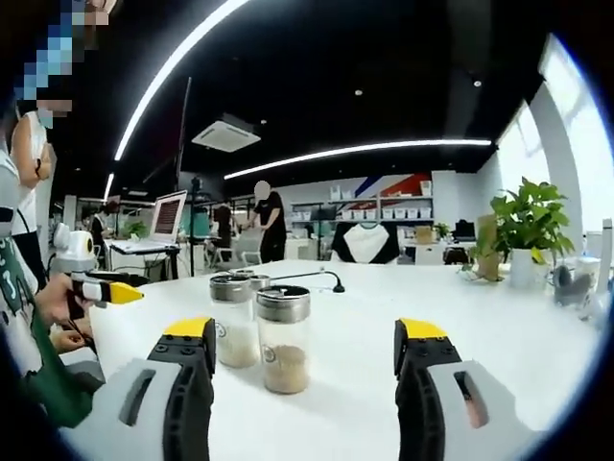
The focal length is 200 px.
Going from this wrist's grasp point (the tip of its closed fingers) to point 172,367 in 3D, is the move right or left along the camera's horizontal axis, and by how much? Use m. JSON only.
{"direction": "left", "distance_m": 0.061}

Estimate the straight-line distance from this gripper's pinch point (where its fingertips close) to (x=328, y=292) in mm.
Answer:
491

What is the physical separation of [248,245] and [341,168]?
12.370 feet

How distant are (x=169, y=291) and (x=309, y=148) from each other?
13.445ft

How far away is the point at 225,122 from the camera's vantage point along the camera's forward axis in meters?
2.536

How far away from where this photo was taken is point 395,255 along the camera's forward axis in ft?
3.985

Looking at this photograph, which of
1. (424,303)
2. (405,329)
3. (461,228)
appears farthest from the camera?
(461,228)

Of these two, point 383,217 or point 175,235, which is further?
point 383,217

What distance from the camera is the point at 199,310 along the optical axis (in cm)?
40.0

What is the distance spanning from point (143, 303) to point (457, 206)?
217.98 inches

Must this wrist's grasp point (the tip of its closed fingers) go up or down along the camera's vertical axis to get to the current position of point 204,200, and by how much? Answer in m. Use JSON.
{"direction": "up", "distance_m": 0.382}

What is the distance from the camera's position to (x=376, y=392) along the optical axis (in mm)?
165

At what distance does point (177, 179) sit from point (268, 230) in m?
1.770

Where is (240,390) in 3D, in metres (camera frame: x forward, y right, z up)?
(0.171, -0.073, -0.185)

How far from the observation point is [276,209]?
2.655 metres

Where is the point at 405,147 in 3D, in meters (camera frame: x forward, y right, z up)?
(3.925, 2.318, 1.889)

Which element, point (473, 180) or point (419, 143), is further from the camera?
point (473, 180)

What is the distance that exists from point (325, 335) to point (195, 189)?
204.7 cm

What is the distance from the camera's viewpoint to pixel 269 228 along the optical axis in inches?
103.29

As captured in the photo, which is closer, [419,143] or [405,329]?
[405,329]

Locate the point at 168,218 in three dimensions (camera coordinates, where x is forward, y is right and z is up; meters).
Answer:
(0.804, -0.639, 0.056)

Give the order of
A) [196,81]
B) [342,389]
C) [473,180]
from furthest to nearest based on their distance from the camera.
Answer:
[473,180]
[196,81]
[342,389]

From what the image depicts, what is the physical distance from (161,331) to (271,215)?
7.895 feet

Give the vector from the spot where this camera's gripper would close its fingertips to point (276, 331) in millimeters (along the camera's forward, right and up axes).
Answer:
(46, -37, -41)

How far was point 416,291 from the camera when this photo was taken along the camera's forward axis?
0.541m

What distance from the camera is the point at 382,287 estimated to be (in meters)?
0.616

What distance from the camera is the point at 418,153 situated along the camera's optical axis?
4039 millimetres
